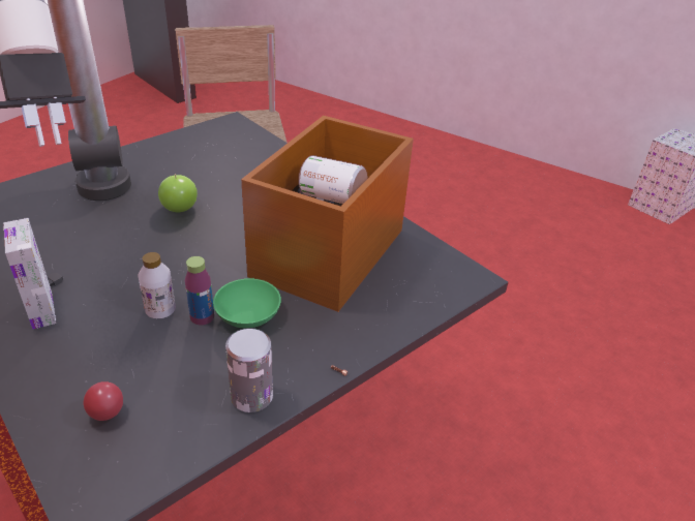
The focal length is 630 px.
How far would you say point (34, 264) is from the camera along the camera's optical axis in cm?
100.0

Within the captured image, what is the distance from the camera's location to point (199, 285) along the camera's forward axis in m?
1.048

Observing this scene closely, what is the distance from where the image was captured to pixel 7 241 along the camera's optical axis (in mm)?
990

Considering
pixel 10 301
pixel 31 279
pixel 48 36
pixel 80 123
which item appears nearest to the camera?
pixel 48 36

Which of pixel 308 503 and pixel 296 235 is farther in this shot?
pixel 308 503

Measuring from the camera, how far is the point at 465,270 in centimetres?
126.5

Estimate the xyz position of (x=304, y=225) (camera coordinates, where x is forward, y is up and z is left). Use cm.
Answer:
(106.9, 5.9, 7.4)

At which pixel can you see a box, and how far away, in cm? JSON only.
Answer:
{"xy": [29, 272], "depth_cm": 100.4}

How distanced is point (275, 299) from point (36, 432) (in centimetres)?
44.0

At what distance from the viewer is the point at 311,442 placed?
6.660 feet

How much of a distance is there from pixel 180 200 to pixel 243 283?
298mm

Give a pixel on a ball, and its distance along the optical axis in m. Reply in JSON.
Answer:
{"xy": [102, 401], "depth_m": 0.897}

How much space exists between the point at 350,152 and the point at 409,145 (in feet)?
0.462

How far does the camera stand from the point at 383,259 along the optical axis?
127.8cm

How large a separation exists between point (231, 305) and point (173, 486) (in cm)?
36.7

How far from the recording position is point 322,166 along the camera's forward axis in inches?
44.95

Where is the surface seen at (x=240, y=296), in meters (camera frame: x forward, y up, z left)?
(1.152, -0.066, 0.199)

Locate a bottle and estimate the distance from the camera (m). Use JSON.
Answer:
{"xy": [156, 286], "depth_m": 1.065}

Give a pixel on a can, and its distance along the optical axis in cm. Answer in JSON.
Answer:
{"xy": [330, 179], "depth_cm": 112.9}

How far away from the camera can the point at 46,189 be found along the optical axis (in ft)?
4.672

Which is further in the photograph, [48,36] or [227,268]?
[227,268]
